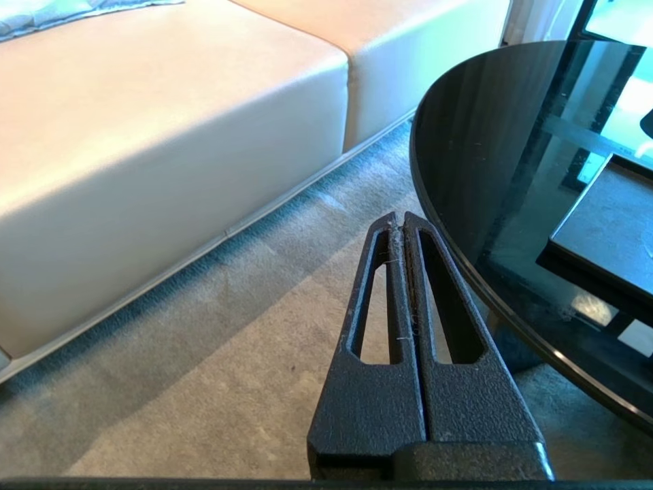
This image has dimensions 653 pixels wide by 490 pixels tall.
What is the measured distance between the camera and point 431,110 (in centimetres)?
71.3

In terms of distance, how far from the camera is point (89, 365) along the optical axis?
0.878 m

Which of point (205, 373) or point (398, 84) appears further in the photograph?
point (398, 84)

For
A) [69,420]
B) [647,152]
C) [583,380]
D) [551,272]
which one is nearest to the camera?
[583,380]

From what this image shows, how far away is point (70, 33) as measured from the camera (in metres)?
0.879

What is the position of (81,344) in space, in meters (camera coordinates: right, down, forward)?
(-0.473, 0.194, 0.907)

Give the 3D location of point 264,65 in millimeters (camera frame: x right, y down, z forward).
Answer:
(-114, -334, 855)

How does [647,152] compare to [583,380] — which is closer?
[583,380]

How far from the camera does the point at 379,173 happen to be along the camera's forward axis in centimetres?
130.1

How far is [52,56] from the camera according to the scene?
2.671 ft

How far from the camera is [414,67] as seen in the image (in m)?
1.147

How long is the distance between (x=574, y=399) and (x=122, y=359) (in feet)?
2.867

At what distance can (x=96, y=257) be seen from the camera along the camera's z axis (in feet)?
2.340

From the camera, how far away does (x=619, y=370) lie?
0.396 metres

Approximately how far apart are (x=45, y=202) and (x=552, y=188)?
66.6 centimetres

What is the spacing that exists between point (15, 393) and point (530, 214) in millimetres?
917

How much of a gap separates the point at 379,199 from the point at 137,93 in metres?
0.667

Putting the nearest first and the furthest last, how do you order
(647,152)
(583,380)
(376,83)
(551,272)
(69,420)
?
(583,380) → (551,272) → (647,152) → (69,420) → (376,83)

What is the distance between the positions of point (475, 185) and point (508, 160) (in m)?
0.087

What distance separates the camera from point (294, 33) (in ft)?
3.215

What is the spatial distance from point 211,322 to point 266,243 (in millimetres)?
251

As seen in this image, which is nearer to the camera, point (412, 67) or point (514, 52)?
point (514, 52)

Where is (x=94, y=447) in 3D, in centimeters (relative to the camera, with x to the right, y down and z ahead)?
(-38.7, 34.0, 77.5)
